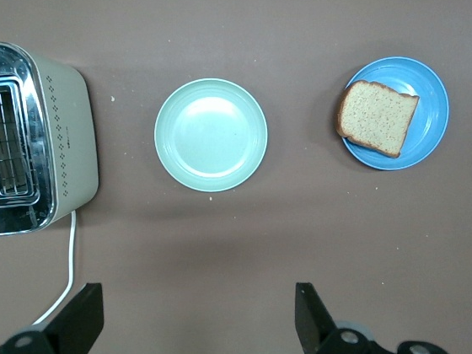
Exercise: find the lateral displacement from the fingertips to the silver toaster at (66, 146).
Laterally, the silver toaster lies away from the gripper tips by 21.0 centimetres to the left.

you're the gripper. is the pale green plate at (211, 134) less than 100 centimetres from your fingertips?
yes

Along the approach direction, how far is the silver toaster past the fingertips?
Only counting the approach direction, the silver toaster is forward of the fingertip plane by 30.5 centimetres.

How big a vertical shift, in the gripper's own frame, aims the gripper at the silver toaster?
To line the gripper up with the silver toaster in its own frame, it must move 6.4 centimetres up.

